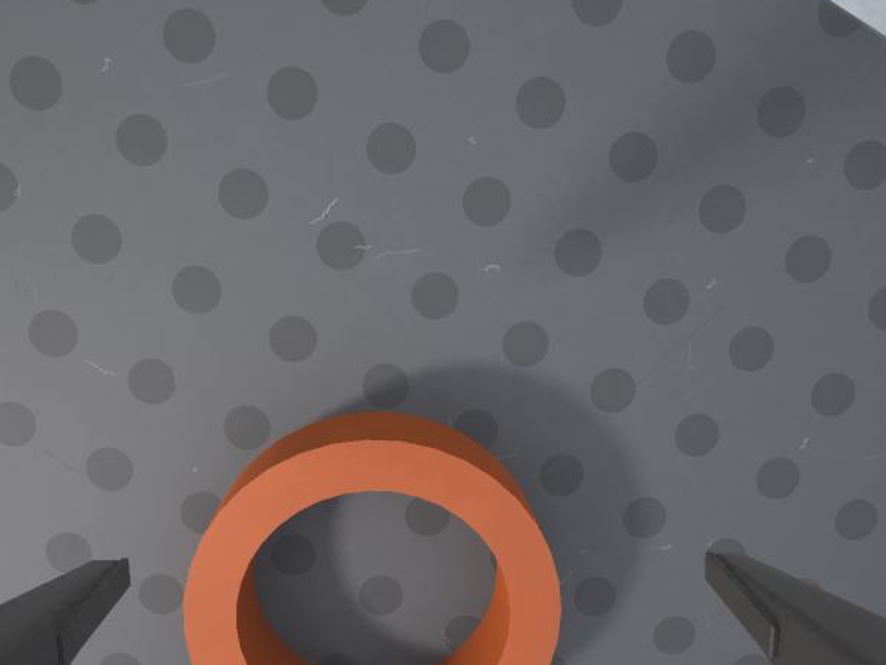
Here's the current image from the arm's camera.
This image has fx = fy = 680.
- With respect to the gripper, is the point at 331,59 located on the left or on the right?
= left
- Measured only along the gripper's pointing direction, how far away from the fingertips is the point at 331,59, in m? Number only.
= 0.075
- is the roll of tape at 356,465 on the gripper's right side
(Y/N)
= N.
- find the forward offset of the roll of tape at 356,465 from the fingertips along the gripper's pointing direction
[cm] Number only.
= 5.5
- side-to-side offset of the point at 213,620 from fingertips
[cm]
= 5.6 left
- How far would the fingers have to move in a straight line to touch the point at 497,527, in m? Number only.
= 0.064
